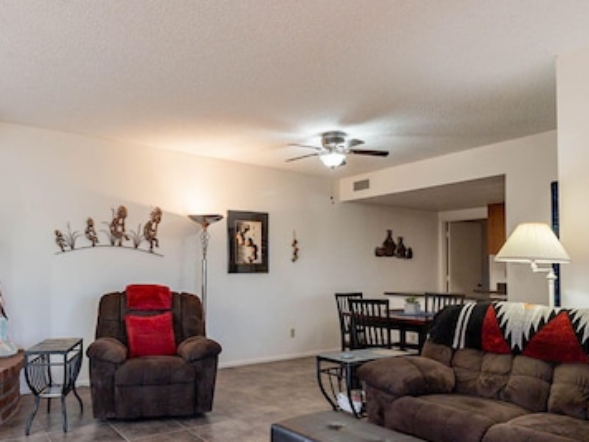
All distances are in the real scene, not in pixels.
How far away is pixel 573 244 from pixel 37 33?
3481mm

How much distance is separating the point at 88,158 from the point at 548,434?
4.33 metres

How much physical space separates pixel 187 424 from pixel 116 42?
269 centimetres

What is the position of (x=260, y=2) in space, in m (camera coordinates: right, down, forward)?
(-0.19, -1.09, 2.51)

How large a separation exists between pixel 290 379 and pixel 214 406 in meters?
1.26

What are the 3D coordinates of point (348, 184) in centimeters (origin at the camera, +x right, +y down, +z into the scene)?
(71, -49, 701)

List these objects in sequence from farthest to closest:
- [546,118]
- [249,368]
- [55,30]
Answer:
1. [249,368]
2. [546,118]
3. [55,30]

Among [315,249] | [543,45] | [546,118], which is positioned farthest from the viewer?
[315,249]

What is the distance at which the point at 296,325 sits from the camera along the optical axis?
6357 millimetres

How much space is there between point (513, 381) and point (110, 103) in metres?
3.44

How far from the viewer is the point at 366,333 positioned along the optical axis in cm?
536

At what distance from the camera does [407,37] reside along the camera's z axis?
2.99m

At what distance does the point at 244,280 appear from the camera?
583cm

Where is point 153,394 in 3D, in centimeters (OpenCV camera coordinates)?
(-108, 132, 343)

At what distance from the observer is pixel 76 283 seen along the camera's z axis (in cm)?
448

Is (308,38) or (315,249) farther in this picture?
(315,249)

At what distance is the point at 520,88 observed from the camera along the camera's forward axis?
12.8 feet

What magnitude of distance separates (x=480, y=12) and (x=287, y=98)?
150 cm

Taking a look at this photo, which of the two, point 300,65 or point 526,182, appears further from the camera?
point 526,182

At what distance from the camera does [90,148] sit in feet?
15.4

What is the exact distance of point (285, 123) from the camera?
4.46 metres

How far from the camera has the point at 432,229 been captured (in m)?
8.42

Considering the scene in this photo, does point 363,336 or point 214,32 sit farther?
point 363,336
